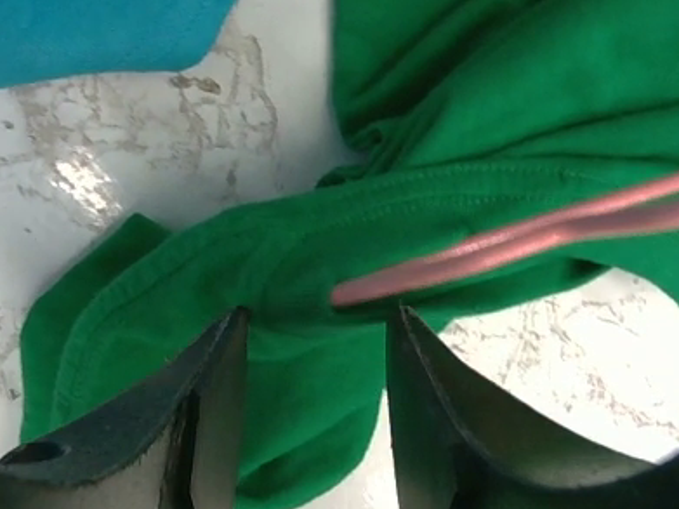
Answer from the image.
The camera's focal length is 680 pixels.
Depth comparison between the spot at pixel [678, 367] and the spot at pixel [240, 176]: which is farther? the spot at pixel [678, 367]
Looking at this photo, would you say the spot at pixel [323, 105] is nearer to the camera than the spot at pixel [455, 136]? no
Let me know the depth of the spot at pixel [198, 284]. roughly 17.1 centimeters
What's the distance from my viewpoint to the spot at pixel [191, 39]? roughly 18.6 centimeters
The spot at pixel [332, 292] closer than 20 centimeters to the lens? yes
